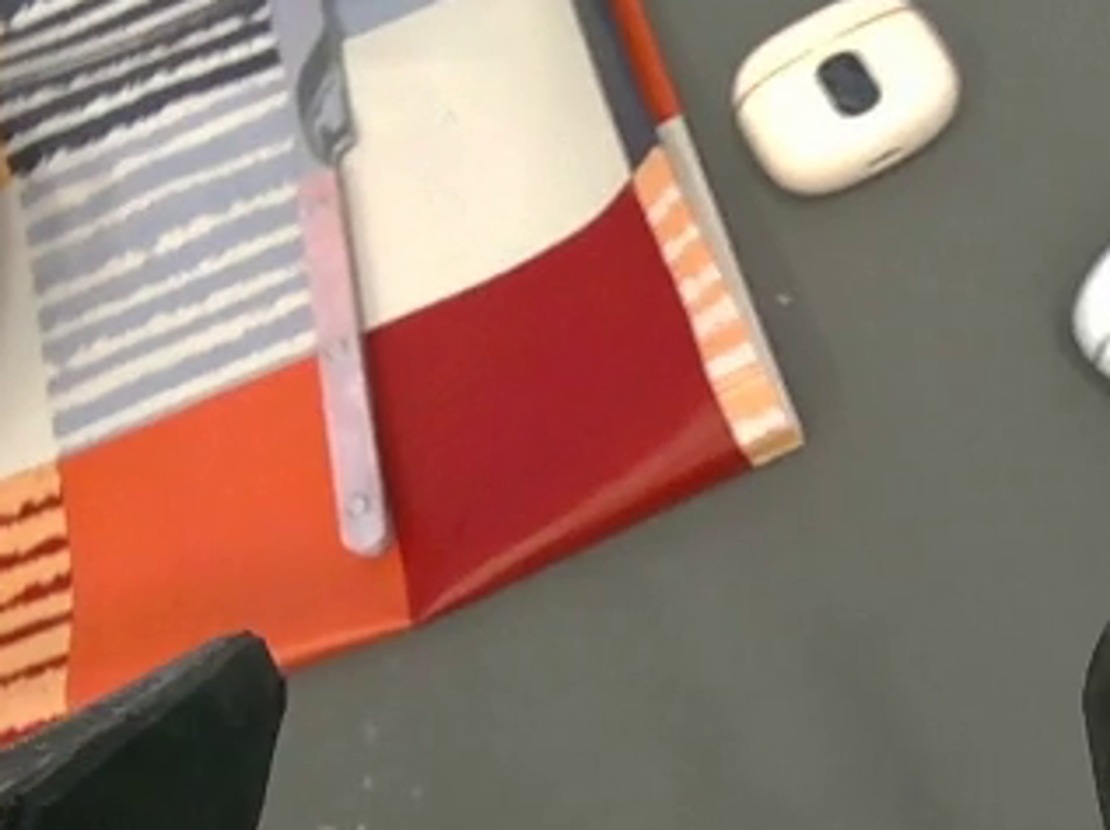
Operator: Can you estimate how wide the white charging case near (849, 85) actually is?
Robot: That'd be about 5.4 centimetres.
